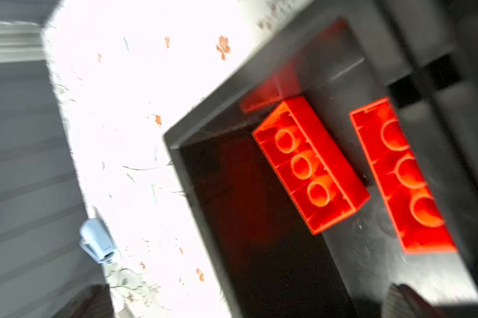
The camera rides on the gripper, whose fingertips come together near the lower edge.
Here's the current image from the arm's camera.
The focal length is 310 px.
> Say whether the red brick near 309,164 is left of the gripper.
No.
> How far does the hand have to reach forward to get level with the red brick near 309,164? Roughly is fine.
8 cm.
